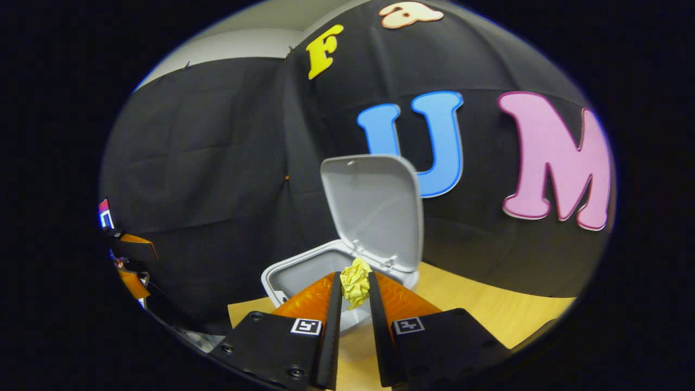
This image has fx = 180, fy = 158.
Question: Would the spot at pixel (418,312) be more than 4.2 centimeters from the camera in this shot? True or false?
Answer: True

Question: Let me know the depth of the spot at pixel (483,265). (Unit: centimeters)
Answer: About 35.3 centimeters

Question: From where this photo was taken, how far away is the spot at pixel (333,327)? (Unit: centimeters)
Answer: About 6.6 centimeters

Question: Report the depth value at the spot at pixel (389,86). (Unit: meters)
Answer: About 0.379 meters

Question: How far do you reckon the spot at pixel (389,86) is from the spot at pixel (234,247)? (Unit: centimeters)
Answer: About 104.4 centimeters

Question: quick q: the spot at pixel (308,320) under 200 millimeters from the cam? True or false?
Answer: True

